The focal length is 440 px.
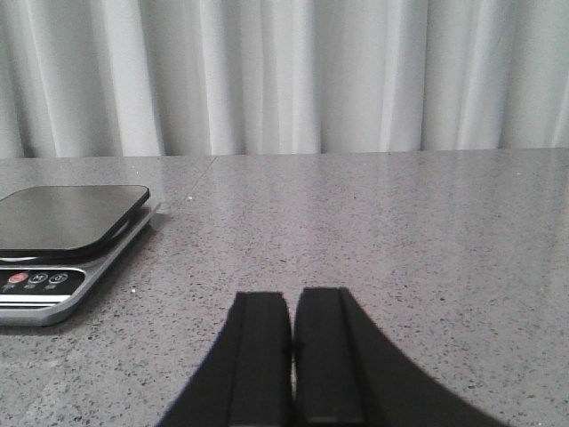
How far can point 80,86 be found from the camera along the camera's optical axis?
2.365ft

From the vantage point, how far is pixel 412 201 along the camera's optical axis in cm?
50.1

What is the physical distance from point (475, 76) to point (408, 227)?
36.3cm

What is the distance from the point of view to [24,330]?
11.69 inches

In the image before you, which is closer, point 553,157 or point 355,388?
point 355,388

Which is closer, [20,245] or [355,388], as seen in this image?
[355,388]

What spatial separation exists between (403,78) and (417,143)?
0.357 feet

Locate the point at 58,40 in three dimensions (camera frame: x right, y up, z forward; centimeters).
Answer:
(-34.3, 25.0, 67.9)

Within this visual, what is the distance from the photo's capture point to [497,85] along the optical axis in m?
0.680

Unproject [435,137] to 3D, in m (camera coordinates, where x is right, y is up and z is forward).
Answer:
(0.252, 0.108, 0.723)

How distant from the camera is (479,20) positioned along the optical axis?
0.641 m

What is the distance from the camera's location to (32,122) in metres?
0.757

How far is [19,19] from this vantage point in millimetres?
681

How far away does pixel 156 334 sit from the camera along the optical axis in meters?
0.289

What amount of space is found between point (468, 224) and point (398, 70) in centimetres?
32.7

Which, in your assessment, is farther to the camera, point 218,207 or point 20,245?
point 218,207

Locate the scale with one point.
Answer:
(62, 241)

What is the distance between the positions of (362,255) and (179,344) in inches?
6.92
